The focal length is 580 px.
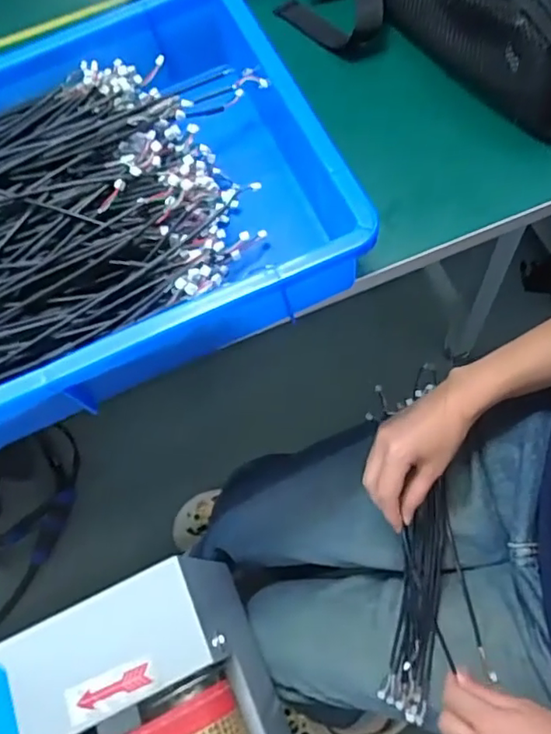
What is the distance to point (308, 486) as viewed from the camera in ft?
2.01

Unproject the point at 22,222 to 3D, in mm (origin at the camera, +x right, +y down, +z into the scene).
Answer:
(-177, -102, 409)

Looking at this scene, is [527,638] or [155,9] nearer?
[155,9]

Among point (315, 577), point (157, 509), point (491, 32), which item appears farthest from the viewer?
point (157, 509)

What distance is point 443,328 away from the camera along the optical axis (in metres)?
0.98

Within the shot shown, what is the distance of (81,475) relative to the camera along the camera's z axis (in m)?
1.10

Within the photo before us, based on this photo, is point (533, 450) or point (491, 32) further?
point (533, 450)

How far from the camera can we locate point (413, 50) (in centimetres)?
47.5

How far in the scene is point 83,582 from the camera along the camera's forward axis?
1094mm

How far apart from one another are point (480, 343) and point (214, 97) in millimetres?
739

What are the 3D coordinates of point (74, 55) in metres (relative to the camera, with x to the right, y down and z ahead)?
(-0.160, -0.249, 0.455)

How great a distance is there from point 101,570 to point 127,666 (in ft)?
2.21

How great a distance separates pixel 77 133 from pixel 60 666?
408mm

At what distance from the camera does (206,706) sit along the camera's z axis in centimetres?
46.6

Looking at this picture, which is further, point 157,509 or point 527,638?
point 157,509

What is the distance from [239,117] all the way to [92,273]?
18.8 centimetres

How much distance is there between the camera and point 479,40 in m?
0.44

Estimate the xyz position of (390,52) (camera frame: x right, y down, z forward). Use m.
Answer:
(0.099, -0.271, 0.482)

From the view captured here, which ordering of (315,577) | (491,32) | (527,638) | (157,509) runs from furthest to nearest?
1. (157,509)
2. (315,577)
3. (527,638)
4. (491,32)

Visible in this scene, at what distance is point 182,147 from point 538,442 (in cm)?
38.7

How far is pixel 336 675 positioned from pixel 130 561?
62.2 centimetres

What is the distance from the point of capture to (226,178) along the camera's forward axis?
45.6 cm

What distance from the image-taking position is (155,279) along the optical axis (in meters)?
0.38
